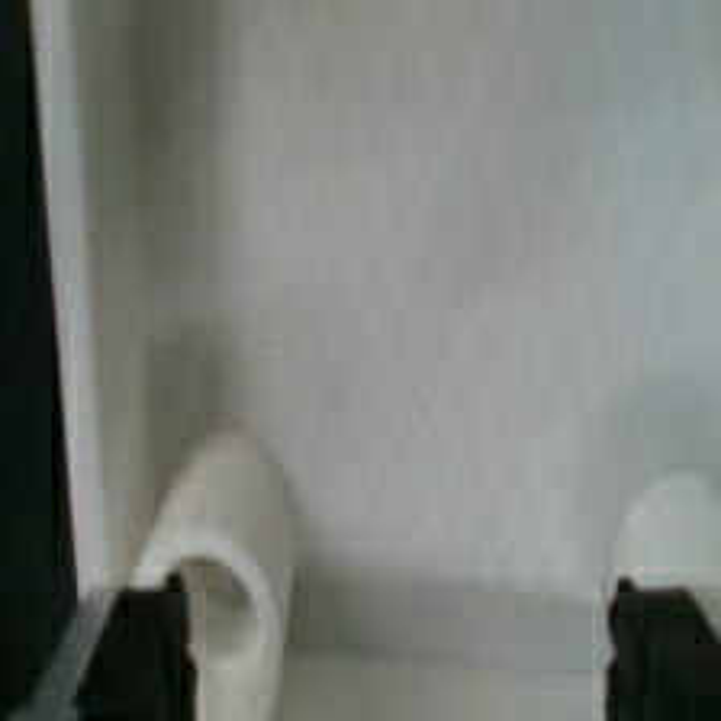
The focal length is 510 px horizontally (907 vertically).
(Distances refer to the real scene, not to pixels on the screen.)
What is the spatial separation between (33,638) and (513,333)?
137mm

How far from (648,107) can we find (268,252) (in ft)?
0.288

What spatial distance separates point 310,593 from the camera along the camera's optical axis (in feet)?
0.440

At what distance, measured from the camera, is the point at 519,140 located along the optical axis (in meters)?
0.115

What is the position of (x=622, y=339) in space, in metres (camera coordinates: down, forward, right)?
(-0.002, 0.123, 0.062)

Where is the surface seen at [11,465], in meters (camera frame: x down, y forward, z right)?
(0.016, 0.131, -0.091)

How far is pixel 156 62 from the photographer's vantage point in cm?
11.1

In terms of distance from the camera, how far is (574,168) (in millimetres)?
116

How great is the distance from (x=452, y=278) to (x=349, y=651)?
0.063 m

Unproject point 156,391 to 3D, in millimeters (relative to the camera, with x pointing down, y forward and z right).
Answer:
(5, 123, -50)

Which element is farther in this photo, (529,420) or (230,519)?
(529,420)

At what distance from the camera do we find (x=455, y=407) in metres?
0.126

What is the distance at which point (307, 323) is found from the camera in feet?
0.400

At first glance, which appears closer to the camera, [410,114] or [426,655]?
[410,114]

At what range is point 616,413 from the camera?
0.416 feet

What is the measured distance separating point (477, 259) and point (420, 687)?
0.211ft

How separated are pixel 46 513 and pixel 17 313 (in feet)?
0.101

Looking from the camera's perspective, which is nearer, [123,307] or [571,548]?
[123,307]

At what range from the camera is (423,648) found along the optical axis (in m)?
0.138

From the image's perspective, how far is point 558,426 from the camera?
0.418 ft

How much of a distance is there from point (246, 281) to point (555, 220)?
73mm
